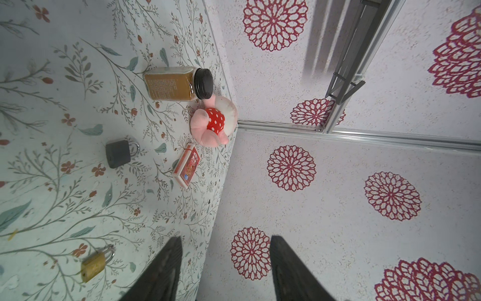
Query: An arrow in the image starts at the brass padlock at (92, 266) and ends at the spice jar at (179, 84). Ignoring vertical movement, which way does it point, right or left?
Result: right
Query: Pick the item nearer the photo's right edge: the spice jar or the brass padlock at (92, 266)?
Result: the spice jar
